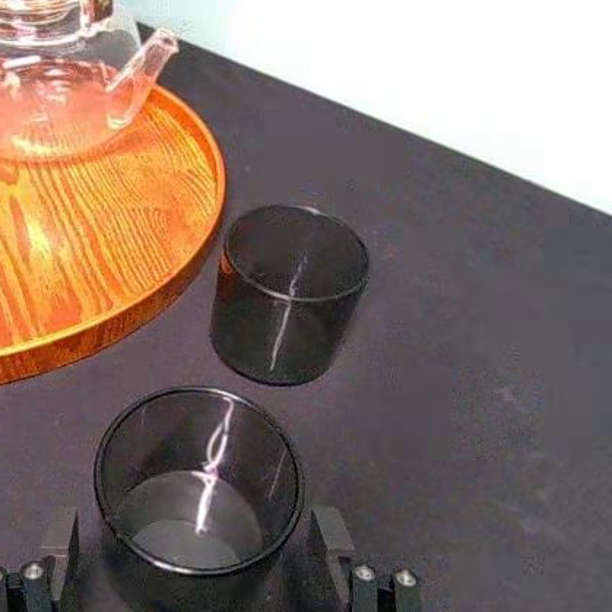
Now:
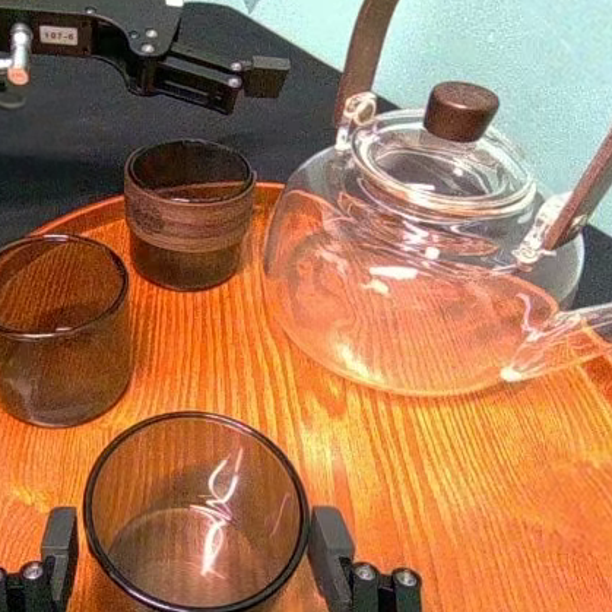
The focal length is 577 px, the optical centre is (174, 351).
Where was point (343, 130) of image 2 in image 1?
out of view
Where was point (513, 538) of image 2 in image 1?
[131, 216]
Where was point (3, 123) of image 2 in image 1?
out of view
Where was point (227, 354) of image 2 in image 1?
out of view
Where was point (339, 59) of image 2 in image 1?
out of view
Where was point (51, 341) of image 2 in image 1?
out of view
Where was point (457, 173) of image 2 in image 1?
out of view
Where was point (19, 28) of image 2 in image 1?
out of view
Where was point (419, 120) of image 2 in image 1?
out of view
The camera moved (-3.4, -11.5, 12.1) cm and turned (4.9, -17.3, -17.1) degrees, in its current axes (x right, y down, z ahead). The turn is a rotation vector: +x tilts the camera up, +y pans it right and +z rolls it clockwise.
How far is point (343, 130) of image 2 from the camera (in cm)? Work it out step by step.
In image 1: out of view, so can't triangulate
Estimated depth ~ 27.7 cm
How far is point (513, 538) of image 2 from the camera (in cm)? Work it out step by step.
In image 1: (131, 216)
Lens distortion: small
Without the rotation = (131, 216) rotated by (-4.9, 17.3, 17.1) degrees = (340, 283)
Parallax in y = 283 - 538 = -255 px
Pixels from centre = 283 - 351 = -68 px
Depth = (focal length * move down - pixels from centre * move ahead) / parallax = (577 * (-11.5) - (-68) * 12.1) / (-255) = (-6635.5 - (-822.8)) / (-255) = -5812.7 / (-255) = 22.8 cm
